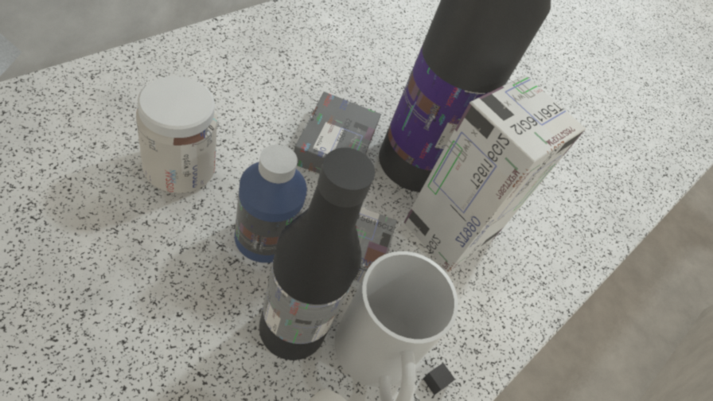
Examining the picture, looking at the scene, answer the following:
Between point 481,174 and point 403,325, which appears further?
point 403,325

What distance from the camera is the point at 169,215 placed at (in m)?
0.519

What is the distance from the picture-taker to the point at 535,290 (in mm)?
569

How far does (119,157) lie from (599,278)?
1.730ft

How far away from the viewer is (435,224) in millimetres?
538

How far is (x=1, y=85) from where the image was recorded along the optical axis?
0.561 m

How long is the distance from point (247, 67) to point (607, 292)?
1193 millimetres

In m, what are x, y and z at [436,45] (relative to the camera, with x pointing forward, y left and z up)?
(0.476, -0.071, 0.137)

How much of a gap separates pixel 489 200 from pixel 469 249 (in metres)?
0.081

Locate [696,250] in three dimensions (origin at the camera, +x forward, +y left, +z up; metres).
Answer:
(1.613, -1.017, -0.149)

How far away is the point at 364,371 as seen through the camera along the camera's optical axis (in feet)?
1.473

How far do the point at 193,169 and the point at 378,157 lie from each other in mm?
215

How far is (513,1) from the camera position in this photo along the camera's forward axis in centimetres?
42.0

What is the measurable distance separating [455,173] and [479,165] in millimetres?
32

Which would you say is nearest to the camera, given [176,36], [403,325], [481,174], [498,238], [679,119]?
[481,174]

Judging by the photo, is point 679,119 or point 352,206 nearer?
point 352,206

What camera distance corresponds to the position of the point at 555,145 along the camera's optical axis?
0.429 m

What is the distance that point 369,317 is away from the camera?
0.393 m

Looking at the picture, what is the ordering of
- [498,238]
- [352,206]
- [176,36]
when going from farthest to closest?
1. [176,36]
2. [498,238]
3. [352,206]

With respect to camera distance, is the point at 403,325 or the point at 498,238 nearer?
the point at 403,325

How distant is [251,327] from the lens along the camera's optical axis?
474 mm

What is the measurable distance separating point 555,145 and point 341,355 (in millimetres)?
249

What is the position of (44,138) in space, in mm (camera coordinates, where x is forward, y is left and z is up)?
(537, 310, 62)
